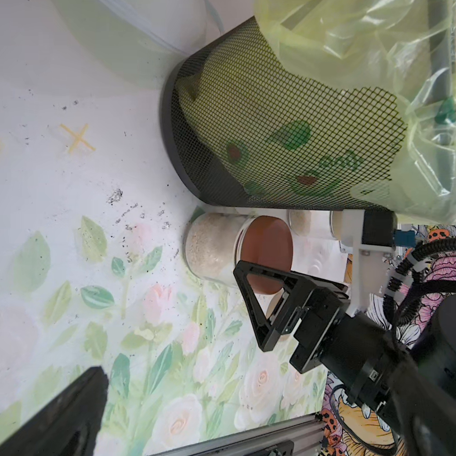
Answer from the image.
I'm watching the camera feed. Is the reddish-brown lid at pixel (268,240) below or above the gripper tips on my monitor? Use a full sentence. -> In the photo, the reddish-brown lid at pixel (268,240) is above the gripper tips.
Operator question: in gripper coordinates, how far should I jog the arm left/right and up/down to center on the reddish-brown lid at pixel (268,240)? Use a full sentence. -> To line the gripper up with the reddish-brown lid at pixel (268,240) in its own frame, it should move 1.5cm to the right and 8.0cm down.
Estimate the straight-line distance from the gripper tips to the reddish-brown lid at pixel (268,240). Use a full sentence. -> The distance separating the reddish-brown lid at pixel (268,240) from the fingertips is 23.1cm.
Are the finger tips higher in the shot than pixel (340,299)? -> No.
